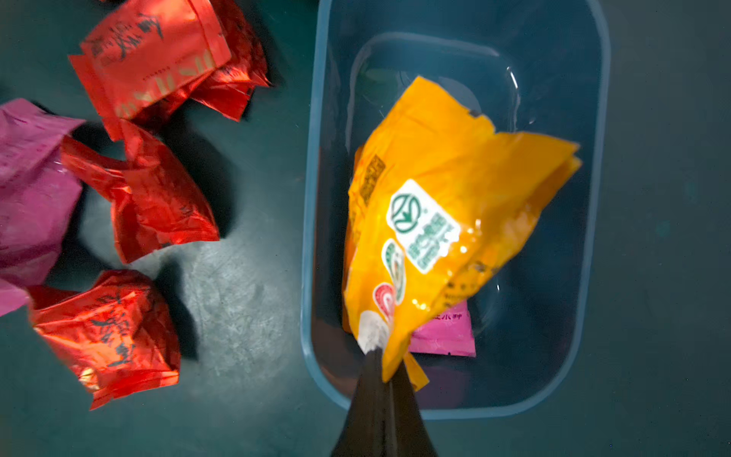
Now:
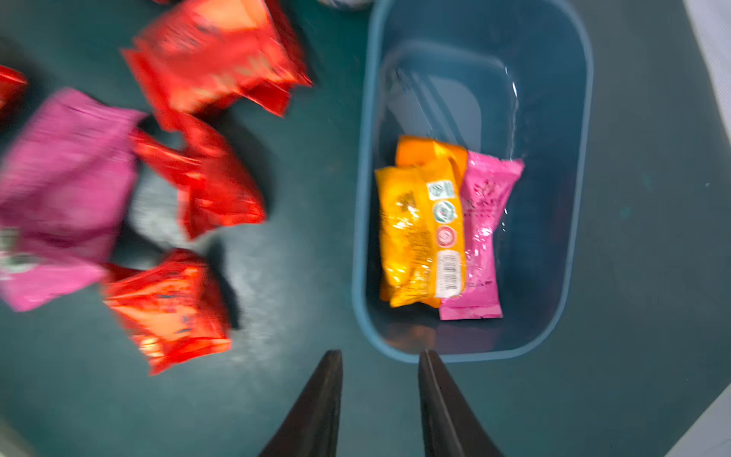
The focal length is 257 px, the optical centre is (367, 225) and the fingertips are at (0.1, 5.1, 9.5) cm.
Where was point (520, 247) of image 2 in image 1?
[519, 270]
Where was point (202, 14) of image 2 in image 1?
[141, 10]
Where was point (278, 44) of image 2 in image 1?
[225, 40]
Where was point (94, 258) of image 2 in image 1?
[27, 280]
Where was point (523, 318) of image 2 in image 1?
[525, 360]
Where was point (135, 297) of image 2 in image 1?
[68, 324]
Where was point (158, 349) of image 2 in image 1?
[95, 381]
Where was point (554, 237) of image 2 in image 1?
[560, 260]
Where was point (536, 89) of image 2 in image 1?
[540, 80]
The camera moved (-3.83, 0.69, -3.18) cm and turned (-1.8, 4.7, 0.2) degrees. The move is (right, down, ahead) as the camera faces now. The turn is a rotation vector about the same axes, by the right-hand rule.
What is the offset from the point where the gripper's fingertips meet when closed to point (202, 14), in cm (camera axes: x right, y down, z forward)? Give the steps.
Same point in image 1: (141, 10)
Lens distortion: small
Corrected for the turn = (141, 10) rotated by (1.8, -4.7, -0.2) degrees = (92, -22)
Shift in x = 92 - 202 = -110 px
Pixels from centre = 92 - 367 = -275 px
Depth = (focal length * move right - pixels from centre * move ahead) / shift = (257 * (-3.83) - (-275) * (-3.18)) / (-110) = (-984.31 - 874.5) / (-110) = -1858.81 / (-110) = 16.9 cm
Right of the camera ~ -11.0 cm
Down from the camera ~ -13.0 cm
Offset = (right, down, depth) - fingertips = (-11.0, -13.0, 16.9) - (0.1, 5.1, 9.5) = (-11.1, -18.1, 7.4) cm
Between the fingers? no
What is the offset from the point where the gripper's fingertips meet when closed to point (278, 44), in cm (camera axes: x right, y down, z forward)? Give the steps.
Same point in image 1: (225, 40)
Lens distortion: small
Corrected for the turn = (225, 40) rotated by (1.8, -4.7, -0.2) degrees = (191, 18)
Shift in x = 191 - 278 = -87 px
Pixels from centre = 191 - 367 = -176 px
Depth = (focal length * move right - pixels from centre * move ahead) / shift = (257 * (-3.83) - (-176) * (-3.18)) / (-87) = (-984.31 - 559.68) / (-87) = -1543.99 / (-87) = 17.7 cm
Right of the camera ~ -6.1 cm
Down from the camera ~ -11.7 cm
Offset = (right, down, depth) - fingertips = (-6.1, -11.7, 17.7) - (0.1, 5.1, 9.5) = (-6.2, -16.8, 8.2) cm
Between the fingers? no
